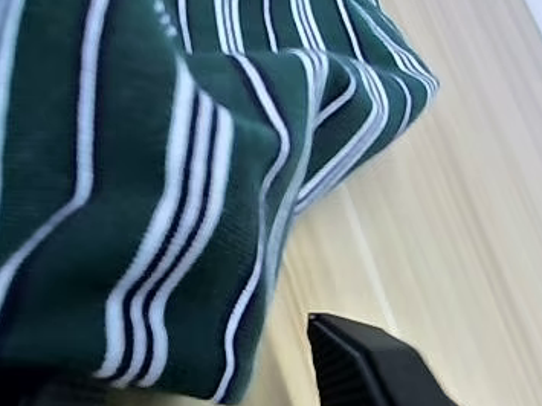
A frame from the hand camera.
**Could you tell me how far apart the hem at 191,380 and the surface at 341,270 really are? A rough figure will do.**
8 centimeters

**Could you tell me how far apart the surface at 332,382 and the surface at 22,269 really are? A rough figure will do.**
6 centimeters

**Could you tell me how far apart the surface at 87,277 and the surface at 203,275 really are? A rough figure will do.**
2 centimeters

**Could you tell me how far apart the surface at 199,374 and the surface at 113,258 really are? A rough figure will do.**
3 centimeters

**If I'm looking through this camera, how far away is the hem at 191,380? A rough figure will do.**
9 centimeters, roughly.

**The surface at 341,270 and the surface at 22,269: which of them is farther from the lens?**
My answer is the surface at 341,270.

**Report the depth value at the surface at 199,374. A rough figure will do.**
The depth is 9 centimeters.

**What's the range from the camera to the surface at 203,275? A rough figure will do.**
About 8 centimeters.

